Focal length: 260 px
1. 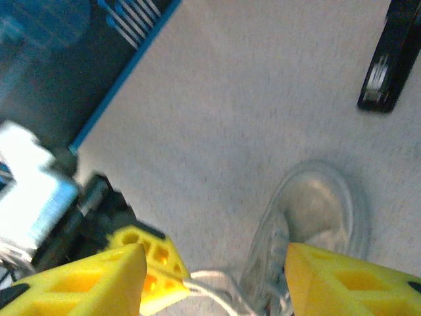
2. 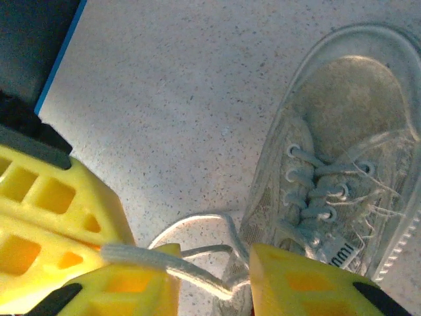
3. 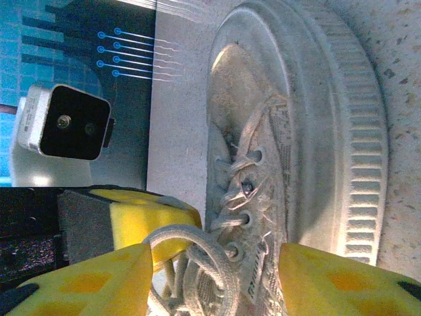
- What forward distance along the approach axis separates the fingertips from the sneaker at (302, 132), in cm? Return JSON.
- {"answer_cm": 2.6}
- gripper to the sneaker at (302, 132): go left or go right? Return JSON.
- {"answer": "right"}
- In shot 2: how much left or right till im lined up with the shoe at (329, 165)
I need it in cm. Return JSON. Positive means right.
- {"right_cm": 6.3}
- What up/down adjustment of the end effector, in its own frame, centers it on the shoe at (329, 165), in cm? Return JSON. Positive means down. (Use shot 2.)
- {"down_cm": -0.7}
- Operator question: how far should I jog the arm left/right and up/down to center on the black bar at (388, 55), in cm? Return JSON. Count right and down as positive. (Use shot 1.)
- {"right_cm": 18.6, "down_cm": -5.2}
